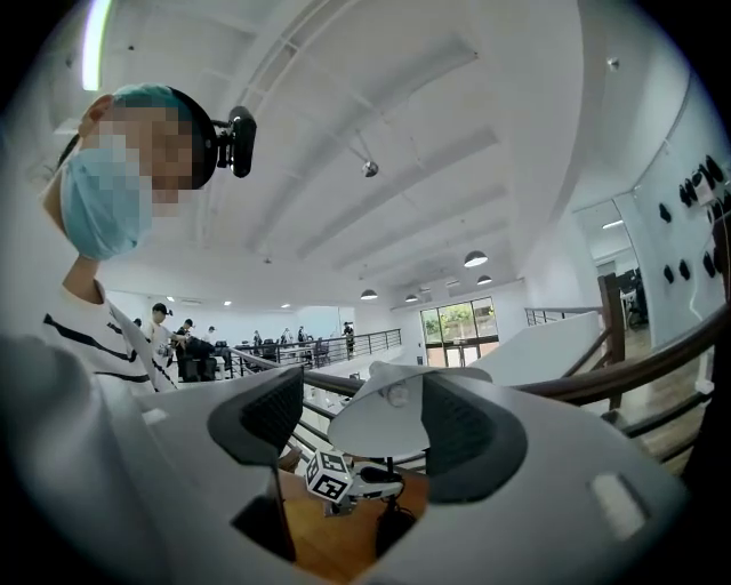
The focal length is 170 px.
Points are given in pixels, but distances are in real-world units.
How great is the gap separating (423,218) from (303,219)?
315.9 cm

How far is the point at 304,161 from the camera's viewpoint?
257.4cm

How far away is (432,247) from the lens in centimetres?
551.5

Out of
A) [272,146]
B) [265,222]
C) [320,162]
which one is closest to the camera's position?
[272,146]

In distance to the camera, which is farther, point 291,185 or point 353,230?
point 353,230

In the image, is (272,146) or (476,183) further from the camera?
(476,183)

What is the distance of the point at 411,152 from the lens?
2606 millimetres

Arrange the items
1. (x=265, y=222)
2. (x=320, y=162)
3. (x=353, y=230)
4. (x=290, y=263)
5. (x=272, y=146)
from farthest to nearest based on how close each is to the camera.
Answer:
1. (x=290, y=263)
2. (x=353, y=230)
3. (x=265, y=222)
4. (x=320, y=162)
5. (x=272, y=146)

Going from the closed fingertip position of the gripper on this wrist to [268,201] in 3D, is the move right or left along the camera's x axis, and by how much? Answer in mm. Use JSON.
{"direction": "left", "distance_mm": 2024}

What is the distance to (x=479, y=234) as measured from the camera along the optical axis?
16.289ft

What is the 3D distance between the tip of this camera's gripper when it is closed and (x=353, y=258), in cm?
604.8

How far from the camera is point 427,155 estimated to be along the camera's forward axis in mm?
2677

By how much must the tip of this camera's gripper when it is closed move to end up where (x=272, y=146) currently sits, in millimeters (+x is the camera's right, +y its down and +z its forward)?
(-1441, -2350, 2039)

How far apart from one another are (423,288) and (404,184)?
5.21 metres

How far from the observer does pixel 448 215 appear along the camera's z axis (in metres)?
4.23

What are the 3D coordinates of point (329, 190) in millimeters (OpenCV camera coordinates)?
(-680, -2063, 3309)

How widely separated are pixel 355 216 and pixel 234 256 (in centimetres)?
391.9

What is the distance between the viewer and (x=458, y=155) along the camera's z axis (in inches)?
103.17

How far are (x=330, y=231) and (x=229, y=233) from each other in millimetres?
2839

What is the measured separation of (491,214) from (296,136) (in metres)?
5.19

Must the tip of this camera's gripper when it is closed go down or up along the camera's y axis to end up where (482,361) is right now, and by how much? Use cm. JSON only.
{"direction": "down", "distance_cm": 87.4}

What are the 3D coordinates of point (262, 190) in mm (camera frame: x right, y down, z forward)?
(-2026, -2000, 2952)

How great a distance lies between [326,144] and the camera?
7.632ft

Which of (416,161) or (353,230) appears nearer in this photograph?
(416,161)

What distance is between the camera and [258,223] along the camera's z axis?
3.86m

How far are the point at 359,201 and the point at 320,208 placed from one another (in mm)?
924

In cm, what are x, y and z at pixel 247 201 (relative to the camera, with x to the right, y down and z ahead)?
(-248.2, -188.5, 311.4)
